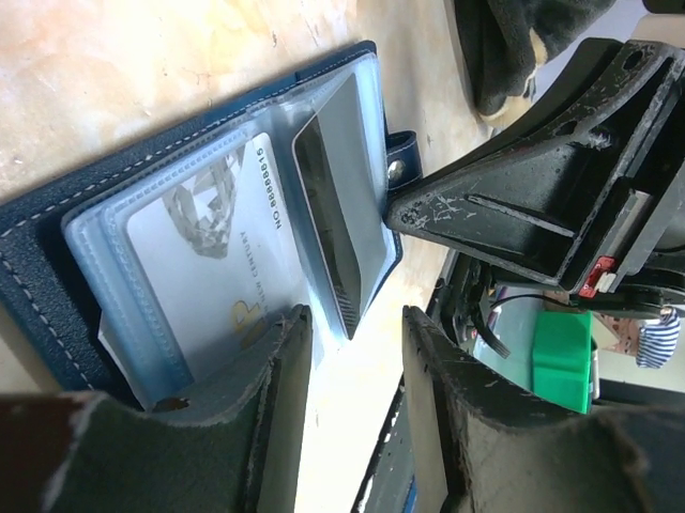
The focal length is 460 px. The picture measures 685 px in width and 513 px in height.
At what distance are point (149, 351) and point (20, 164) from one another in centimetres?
4.4

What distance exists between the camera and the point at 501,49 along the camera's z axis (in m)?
0.296

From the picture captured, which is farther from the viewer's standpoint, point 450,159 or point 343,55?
point 450,159

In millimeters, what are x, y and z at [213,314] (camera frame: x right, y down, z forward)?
(-32, 14, 115)

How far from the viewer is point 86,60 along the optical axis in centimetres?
9.3

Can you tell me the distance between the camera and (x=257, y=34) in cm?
13.6

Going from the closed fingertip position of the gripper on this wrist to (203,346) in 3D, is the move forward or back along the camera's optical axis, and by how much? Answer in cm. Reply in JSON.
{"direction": "back", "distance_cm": 3.6}

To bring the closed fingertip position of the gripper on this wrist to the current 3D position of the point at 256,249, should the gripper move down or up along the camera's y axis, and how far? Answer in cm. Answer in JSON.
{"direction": "up", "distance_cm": 2.1}

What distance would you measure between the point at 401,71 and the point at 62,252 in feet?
0.610

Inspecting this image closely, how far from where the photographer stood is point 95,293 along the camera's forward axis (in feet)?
0.295

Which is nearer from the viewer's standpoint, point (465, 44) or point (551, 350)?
point (465, 44)

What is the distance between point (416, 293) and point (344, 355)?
0.287 ft

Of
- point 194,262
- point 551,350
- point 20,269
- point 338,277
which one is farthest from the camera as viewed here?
point 551,350

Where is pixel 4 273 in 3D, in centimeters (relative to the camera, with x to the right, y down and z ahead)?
(-5.8, 0.3, 8.0)

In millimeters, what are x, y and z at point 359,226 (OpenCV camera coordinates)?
(6, -12, 178)

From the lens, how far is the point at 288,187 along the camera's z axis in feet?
0.448

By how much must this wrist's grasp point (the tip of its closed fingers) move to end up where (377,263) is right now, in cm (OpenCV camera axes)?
(1.1, -1.6, 4.9)

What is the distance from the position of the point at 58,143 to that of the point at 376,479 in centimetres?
21.4

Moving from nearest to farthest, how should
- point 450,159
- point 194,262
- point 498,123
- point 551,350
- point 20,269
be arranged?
point 20,269 < point 194,262 < point 450,159 < point 498,123 < point 551,350

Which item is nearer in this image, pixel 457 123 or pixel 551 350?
pixel 457 123

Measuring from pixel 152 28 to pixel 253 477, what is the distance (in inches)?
3.83

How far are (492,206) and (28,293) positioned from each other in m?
0.165

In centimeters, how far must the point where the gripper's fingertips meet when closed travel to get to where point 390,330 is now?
9.6

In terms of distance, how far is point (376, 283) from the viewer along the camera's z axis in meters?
0.199

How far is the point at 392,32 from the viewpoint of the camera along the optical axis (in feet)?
0.701

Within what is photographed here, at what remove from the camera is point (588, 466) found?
3.5cm

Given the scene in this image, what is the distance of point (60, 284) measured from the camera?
0.284 feet
